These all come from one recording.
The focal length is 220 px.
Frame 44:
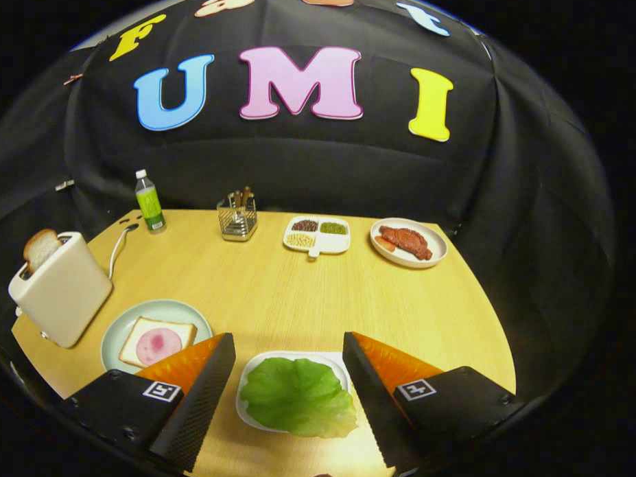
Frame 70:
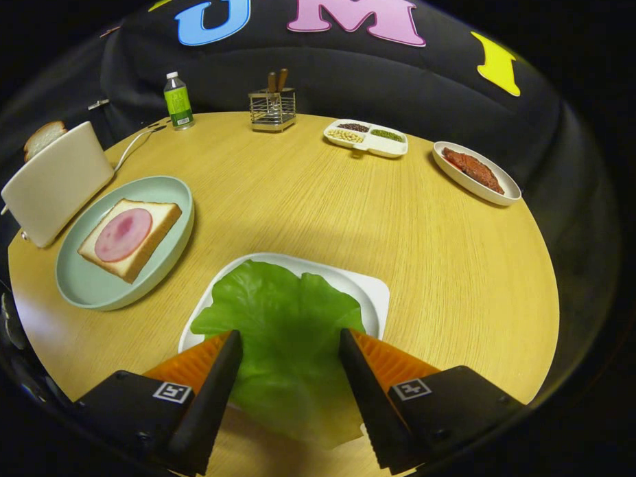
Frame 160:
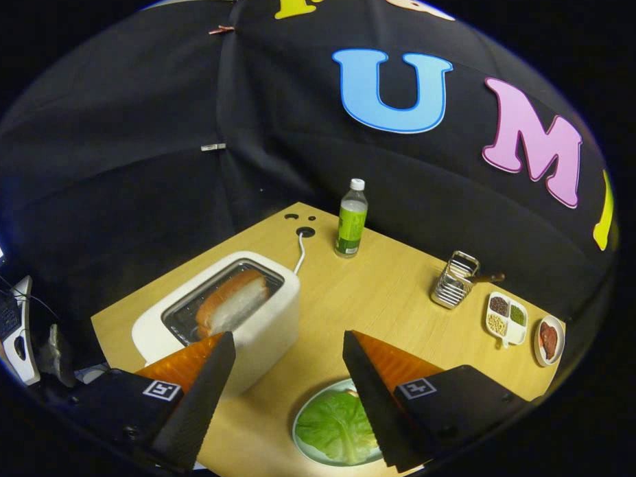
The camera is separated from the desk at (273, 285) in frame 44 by 41 cm.
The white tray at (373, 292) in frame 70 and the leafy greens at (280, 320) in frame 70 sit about 8 cm from each other.
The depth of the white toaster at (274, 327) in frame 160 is 23 cm.
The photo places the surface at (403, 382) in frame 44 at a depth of 8 cm.
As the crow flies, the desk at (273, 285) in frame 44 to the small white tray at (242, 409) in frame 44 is 26 cm.
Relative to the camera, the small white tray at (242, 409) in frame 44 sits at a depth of 18 cm.
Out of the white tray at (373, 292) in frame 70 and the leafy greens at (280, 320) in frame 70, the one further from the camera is the white tray.
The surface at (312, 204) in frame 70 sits 26 cm from the camera.
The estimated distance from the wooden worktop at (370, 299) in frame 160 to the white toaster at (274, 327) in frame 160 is 28 cm.
